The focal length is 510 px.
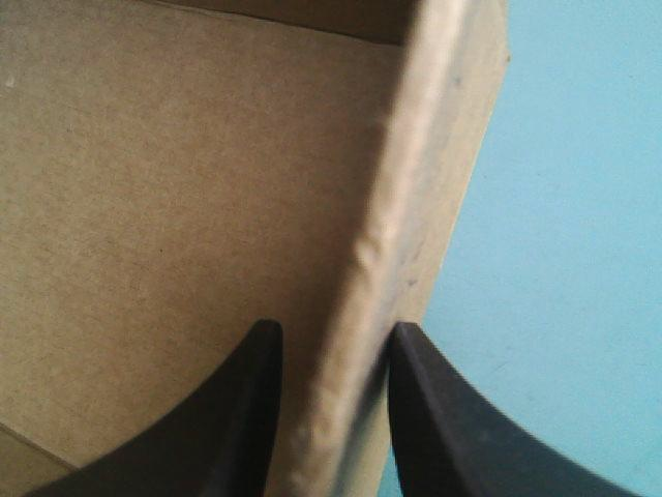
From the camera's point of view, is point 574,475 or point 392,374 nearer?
point 574,475

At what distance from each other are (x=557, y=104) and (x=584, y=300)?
109mm

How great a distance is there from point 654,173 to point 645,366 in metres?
0.103

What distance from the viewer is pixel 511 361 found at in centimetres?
27.3

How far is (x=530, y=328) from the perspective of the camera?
274 millimetres

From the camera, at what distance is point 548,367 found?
272 mm

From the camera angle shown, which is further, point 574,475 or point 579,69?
point 579,69

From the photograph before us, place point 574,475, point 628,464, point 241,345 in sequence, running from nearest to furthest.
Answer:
point 574,475 → point 241,345 → point 628,464

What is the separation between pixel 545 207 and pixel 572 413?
0.357 feet

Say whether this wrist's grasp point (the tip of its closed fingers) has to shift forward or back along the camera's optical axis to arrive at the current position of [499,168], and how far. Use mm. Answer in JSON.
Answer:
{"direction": "forward", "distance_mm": 162}

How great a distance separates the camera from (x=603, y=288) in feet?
0.902

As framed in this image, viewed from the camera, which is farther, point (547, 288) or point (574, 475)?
point (547, 288)

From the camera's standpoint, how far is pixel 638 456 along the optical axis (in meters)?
0.266

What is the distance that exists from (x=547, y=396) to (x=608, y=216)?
101 millimetres

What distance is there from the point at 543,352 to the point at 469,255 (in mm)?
64

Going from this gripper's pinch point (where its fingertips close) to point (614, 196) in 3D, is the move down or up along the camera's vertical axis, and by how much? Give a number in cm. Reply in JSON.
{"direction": "up", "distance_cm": 4.8}

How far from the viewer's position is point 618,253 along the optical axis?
277 millimetres

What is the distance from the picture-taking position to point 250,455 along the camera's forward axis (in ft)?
0.279

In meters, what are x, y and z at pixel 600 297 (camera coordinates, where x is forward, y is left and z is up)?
(0.274, -0.144, -0.039)

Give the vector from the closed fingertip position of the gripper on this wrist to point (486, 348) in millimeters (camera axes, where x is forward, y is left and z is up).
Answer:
(152, -82, -34)

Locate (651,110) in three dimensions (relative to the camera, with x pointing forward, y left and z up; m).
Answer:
(0.285, -0.177, 0.063)

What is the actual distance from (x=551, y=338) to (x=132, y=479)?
0.257 meters

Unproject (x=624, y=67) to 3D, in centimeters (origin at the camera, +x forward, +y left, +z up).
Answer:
(28.8, -16.4, 8.7)

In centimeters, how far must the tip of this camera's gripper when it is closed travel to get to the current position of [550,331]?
19.2

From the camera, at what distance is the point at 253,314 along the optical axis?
0.200 meters

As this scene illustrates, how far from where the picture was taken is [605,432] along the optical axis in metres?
0.268

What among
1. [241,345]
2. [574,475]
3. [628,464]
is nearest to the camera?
[574,475]
